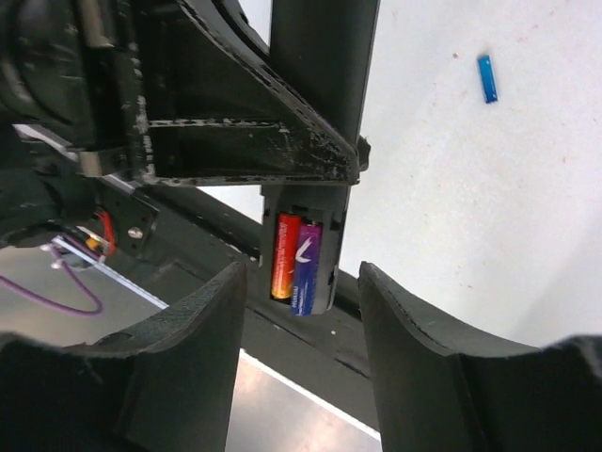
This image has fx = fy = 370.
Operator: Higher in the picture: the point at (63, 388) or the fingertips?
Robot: the fingertips
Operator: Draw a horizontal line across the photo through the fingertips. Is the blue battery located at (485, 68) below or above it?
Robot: above
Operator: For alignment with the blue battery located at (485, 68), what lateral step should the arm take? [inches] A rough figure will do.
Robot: 7 inches right
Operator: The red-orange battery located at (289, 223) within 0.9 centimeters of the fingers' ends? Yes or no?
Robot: no
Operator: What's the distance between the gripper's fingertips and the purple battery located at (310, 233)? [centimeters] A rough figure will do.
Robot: 2 centimeters
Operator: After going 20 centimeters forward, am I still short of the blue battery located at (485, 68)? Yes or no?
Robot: yes
